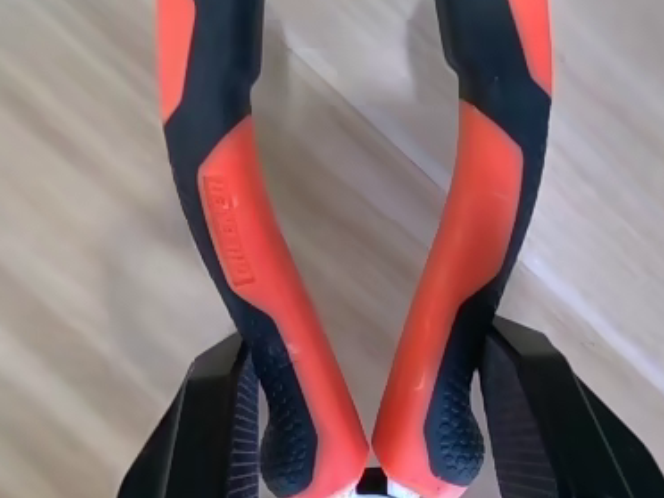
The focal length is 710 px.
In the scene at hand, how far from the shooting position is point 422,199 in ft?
0.471

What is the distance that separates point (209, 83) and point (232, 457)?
4.9 cm

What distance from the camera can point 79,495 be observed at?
15.9cm

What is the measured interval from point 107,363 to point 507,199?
0.321 feet

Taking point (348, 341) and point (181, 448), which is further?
point (348, 341)

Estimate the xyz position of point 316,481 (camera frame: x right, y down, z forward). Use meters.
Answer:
(-0.002, 0.037, 0.108)

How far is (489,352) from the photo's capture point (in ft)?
0.382

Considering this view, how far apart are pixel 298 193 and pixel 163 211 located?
1.16 inches

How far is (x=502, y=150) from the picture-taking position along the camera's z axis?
9.9cm

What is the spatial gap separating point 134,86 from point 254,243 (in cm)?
6.6

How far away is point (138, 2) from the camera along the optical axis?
0.486 feet

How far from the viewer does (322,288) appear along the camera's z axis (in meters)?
0.148

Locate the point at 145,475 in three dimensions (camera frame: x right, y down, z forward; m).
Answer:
(-0.023, 0.029, 0.086)

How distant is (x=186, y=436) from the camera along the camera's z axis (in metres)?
0.091

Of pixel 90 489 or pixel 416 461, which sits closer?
pixel 416 461

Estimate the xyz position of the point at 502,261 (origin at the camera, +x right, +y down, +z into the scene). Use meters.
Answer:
(0.026, 0.002, 0.107)

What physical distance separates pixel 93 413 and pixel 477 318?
0.309 ft

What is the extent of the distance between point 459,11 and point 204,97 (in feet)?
0.114

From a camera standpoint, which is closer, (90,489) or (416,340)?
(416,340)

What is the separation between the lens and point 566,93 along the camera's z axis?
0.137 meters

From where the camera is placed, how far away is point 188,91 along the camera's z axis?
0.311 ft
